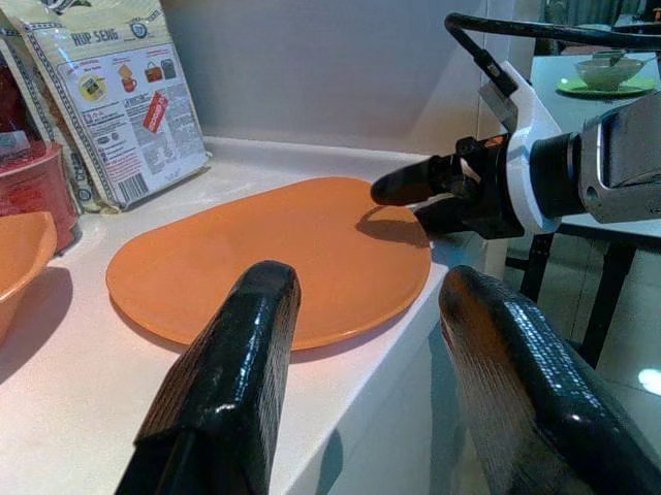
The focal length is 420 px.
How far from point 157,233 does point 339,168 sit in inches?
7.74

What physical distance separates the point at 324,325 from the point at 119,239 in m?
0.253

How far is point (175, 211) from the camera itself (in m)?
0.434

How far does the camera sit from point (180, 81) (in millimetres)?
474

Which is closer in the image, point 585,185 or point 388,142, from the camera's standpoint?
point 585,185

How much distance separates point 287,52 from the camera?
1.420 feet

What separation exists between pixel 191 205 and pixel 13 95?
0.657 feet

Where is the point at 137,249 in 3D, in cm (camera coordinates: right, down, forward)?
(-16.3, 0.3, 34.2)

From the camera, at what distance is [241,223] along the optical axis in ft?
1.253

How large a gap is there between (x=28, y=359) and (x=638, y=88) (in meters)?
1.223

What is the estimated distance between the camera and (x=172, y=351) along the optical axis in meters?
0.249

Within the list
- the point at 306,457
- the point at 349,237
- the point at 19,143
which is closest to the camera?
the point at 306,457

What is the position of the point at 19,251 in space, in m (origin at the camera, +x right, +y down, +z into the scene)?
(-0.218, 0.004, 0.284)

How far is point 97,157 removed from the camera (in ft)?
1.352

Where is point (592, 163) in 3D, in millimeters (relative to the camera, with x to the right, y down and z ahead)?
(131, -42, 214)

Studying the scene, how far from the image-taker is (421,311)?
0.270m

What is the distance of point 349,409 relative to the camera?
0.206m

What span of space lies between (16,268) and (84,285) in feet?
0.168

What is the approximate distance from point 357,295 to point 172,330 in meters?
0.115

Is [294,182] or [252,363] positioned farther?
[294,182]

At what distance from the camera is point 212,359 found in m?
0.065

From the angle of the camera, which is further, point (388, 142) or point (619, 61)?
point (619, 61)

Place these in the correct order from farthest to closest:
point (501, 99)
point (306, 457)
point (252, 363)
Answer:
point (501, 99) > point (306, 457) > point (252, 363)
